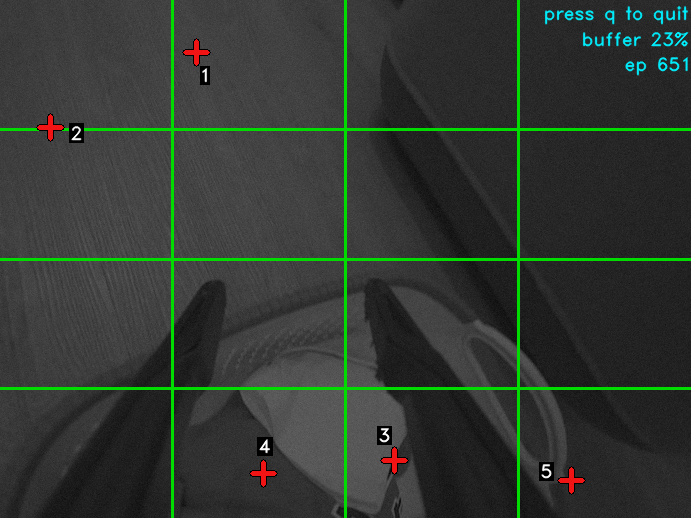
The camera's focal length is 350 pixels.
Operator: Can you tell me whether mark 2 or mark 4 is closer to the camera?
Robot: mark 4
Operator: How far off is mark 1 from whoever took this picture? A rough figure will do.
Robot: 44 centimetres
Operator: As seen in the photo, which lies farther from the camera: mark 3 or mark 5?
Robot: mark 5
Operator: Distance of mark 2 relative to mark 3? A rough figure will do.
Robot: 44 centimetres
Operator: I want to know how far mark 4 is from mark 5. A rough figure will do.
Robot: 41 centimetres
